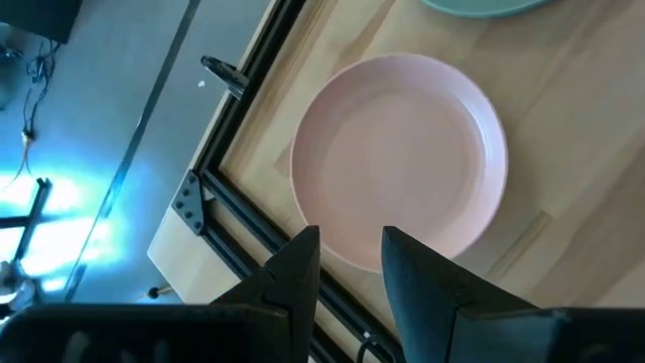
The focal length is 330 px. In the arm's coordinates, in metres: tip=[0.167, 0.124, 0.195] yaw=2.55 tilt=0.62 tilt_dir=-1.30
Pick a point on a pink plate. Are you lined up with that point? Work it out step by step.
Pink plate: at (399, 149)
Spot straight below the gripper: (447, 212)
Offset right in the image ≈ -0.042 m
Offset up in the image ≈ 0.059 m
Image right, in the arm's axes = (cos(yaw), sin(yaw)) = (cos(2.55), sin(2.55)) = (-0.830, 0.558)
Image up, in the arm's axes = (-sin(yaw), cos(yaw)) = (-0.558, -0.830)
Move = offset right · image right + offset up · image up = -0.042 · (-0.830, 0.558) + 0.059 · (-0.558, -0.830) = (0.002, -0.072) m
New position = tip + move = (0.167, 0.124) + (0.002, -0.072) = (0.169, 0.052) m
Distance to move = √(0.002² + (-0.072)²) = 0.072 m
Lined up (within 0.02 m)? 0.072 ≥ 0.02, so no
